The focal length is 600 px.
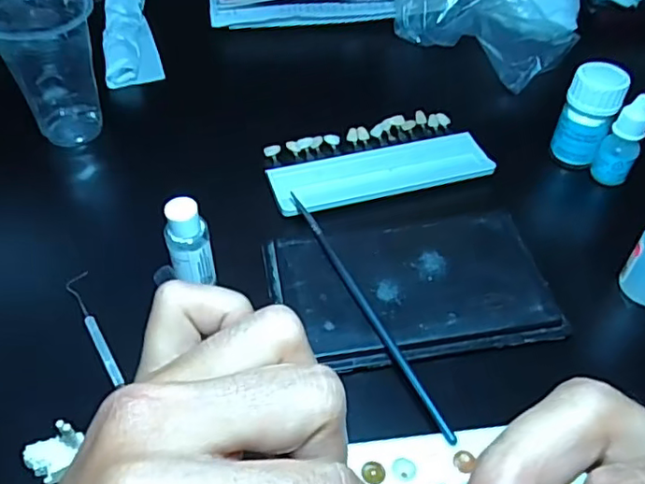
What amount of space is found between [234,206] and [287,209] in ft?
0.464

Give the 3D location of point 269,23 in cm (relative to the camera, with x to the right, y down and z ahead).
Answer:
(-4.7, -19.3, 53.2)

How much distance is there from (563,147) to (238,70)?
0.270 metres

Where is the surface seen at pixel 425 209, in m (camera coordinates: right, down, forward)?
(0.066, -0.021, 0.385)

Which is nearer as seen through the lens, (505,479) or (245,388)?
(505,479)

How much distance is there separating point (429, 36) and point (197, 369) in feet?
1.381

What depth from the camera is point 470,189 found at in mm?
406

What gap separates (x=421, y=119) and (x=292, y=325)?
309 millimetres

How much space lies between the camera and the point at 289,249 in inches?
13.67

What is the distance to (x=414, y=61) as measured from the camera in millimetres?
522

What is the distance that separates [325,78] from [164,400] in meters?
0.409

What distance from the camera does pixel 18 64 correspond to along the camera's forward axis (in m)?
0.397

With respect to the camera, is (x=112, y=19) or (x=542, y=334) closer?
(x=542, y=334)

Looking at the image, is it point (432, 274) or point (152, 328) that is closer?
point (152, 328)

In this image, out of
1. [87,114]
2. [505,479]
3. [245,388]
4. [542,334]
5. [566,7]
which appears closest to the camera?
[505,479]

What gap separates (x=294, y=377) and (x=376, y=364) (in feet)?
0.496

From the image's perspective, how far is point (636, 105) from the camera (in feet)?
1.218

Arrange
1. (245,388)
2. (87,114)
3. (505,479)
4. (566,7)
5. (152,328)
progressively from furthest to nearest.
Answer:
(566,7) > (87,114) > (152,328) > (245,388) > (505,479)

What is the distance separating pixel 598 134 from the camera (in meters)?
0.396

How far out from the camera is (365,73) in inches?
20.52

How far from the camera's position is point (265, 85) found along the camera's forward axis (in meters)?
0.512

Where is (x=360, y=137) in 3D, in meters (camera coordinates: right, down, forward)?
(0.027, -0.075, 0.435)

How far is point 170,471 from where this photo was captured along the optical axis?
133mm
